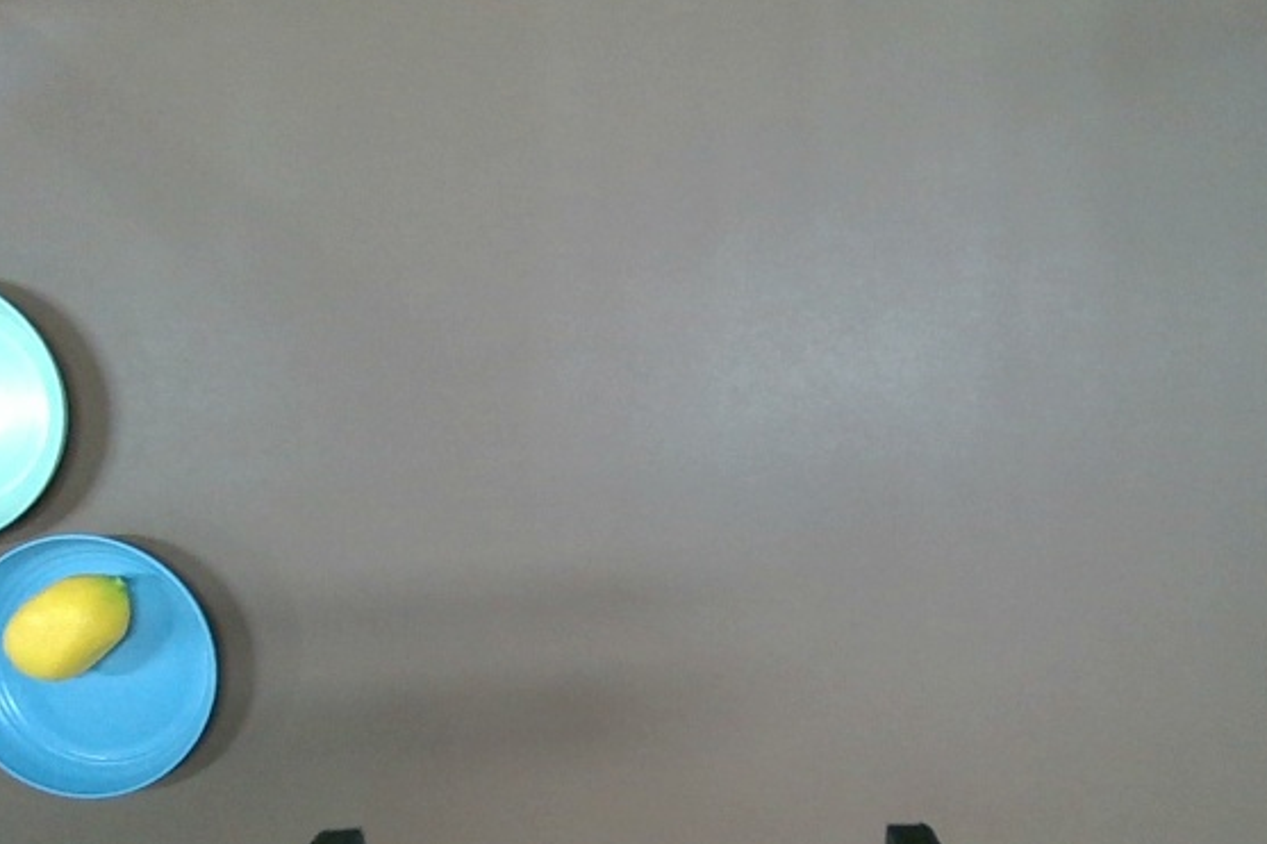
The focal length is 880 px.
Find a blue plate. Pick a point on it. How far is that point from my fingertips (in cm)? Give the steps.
Where the fingertips would meet: pixel (630, 838), depth: about 16.4 cm
Blue plate: pixel (103, 731), depth: about 67.1 cm
Ahead = object depth - fingertip depth = 67.1 - 16.4 = 50.7 cm
Right of the fingertips: about -43.9 cm
Down from the fingertips: about 10.5 cm
Distance = sqrt(ahead^2 + right^2 + down^2) = sqrt(50.7^2 + (-43.9)^2 + 10.5^2) = 67.9 cm
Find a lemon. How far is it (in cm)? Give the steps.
Position in the image: (73, 622)
Edge pixels: (50, 588), (90, 668)
Apparent size = sqrt((90 - 50)^2 + (668 - 588)^2) = 89 px
True size: about 6.3 cm
Depth = focal length * true size / apparent size = 880 * 6.3 / 89 = 62.3 cm
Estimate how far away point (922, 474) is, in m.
0.647
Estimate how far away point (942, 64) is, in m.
0.620
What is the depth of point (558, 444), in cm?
65.1
